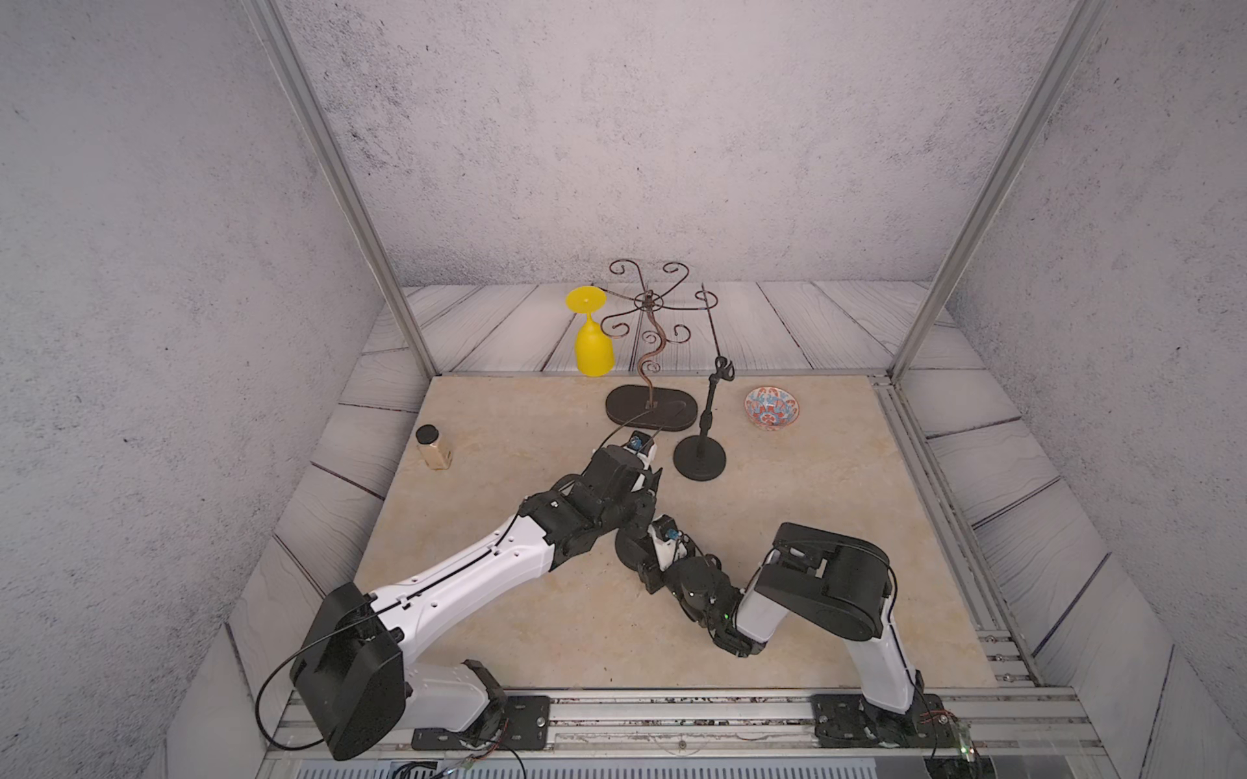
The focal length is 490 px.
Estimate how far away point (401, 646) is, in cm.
41.8
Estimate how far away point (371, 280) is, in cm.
102.2
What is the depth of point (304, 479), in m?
0.79
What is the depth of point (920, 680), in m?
0.65
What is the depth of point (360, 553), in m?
0.94
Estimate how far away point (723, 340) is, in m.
1.20
